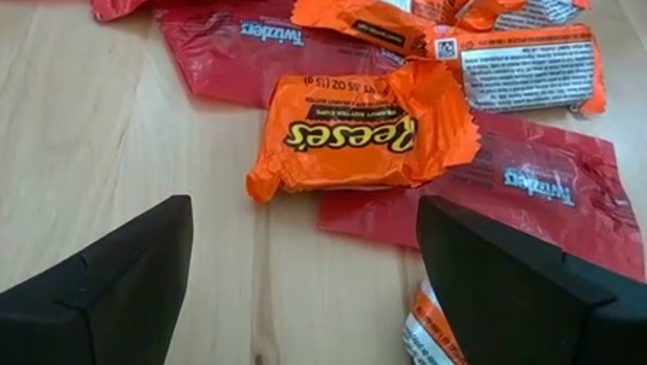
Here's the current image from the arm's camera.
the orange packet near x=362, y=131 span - 6.5 centimetres
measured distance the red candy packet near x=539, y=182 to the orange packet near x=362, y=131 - 6.7 centimetres
